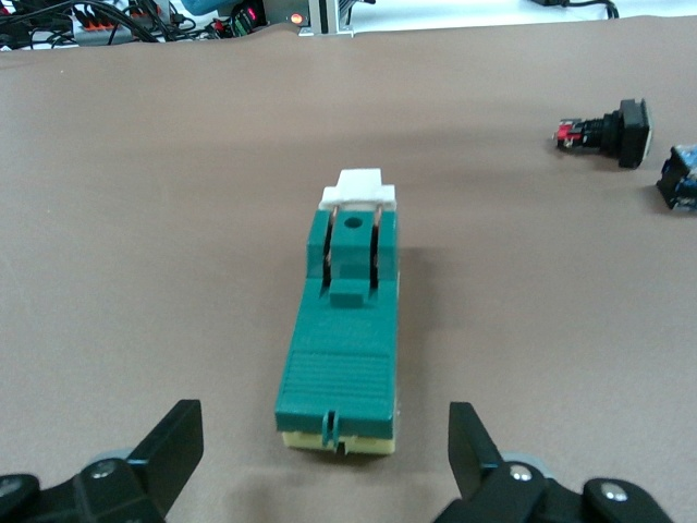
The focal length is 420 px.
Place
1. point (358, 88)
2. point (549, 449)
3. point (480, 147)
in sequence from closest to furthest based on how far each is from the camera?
point (549, 449), point (480, 147), point (358, 88)

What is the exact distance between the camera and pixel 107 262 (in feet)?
0.869

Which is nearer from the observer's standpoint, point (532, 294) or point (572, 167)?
point (532, 294)

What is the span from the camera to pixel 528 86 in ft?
1.443

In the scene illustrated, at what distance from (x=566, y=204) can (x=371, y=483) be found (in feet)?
0.734

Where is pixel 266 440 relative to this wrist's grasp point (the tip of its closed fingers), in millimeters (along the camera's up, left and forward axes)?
(-9, 25, 8)

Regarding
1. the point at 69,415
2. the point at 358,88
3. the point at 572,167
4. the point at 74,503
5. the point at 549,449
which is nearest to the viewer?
the point at 74,503

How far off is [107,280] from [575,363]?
0.259m

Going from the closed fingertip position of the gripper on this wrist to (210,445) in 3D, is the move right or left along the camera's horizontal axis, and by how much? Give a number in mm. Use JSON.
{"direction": "left", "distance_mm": 48}

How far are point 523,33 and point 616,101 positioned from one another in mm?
251

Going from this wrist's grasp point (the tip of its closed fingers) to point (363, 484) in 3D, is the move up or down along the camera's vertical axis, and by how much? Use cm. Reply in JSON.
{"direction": "down", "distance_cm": 2.0}

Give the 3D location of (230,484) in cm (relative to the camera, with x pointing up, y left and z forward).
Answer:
(-8.4, 4.7, 16.1)

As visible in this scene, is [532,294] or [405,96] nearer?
[532,294]

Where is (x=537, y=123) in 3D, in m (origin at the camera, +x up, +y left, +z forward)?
(0.128, -0.166, 0.376)

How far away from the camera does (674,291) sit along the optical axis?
22.0 centimetres

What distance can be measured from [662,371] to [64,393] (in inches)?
10.73

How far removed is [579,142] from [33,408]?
0.388 m

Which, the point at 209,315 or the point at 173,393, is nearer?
the point at 173,393

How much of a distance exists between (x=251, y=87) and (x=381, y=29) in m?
0.278

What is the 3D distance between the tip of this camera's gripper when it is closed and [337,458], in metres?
0.014

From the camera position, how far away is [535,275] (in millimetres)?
235

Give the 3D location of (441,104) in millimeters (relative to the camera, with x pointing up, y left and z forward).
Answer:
(161, -89, 419)

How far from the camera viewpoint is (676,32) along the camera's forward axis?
1.791 feet

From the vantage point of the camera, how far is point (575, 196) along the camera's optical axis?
0.290m

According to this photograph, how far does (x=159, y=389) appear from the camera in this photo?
0.636ft

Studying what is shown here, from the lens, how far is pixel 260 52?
1.918 feet

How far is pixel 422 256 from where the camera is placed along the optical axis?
252mm
